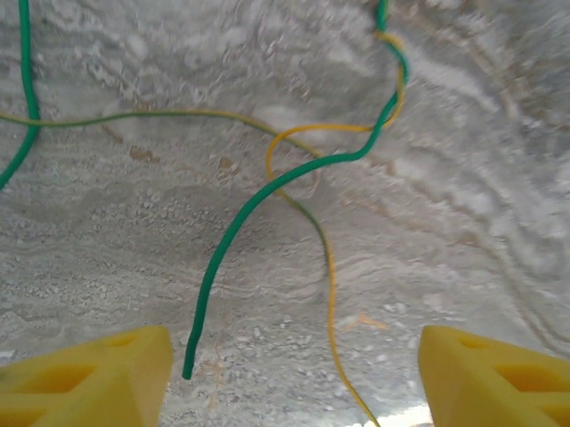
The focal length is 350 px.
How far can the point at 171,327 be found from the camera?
14.2 cm

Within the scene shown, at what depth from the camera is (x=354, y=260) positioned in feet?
0.51

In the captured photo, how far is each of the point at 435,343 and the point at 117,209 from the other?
123 mm

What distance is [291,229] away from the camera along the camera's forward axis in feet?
0.49

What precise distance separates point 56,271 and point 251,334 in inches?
3.19

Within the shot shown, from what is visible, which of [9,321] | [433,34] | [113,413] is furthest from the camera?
[433,34]

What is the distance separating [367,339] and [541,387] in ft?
0.30

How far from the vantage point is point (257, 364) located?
14.7 cm

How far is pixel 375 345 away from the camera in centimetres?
15.5

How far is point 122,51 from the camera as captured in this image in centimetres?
14.2

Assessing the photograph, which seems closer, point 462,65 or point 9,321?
point 9,321

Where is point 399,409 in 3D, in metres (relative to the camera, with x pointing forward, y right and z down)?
(0.156, 0.049, 0.088)

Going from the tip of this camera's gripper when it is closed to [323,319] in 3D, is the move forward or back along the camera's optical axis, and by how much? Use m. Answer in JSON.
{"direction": "forward", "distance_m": 0.059}

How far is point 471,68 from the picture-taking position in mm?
167

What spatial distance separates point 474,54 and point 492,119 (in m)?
0.03

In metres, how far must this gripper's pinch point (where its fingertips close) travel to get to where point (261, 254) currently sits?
0.06

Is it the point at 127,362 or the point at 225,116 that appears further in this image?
the point at 225,116

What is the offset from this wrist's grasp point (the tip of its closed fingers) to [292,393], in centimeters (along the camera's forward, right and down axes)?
(5.6, 0.0, 4.2)

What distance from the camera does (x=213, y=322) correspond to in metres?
0.14

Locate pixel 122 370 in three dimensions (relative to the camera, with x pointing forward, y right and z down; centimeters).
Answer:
(7.0, -3.4, 3.2)

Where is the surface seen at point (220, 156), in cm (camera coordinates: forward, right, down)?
(14.7, -2.9, -2.4)

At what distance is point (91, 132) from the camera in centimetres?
13.9

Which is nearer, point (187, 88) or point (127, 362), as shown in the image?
point (127, 362)

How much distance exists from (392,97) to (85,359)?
151mm

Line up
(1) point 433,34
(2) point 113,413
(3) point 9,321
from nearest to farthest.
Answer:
(2) point 113,413 < (3) point 9,321 < (1) point 433,34

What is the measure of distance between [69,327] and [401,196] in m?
0.15

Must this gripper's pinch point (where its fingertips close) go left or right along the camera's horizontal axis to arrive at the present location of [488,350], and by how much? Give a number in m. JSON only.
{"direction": "right", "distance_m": 0.042}
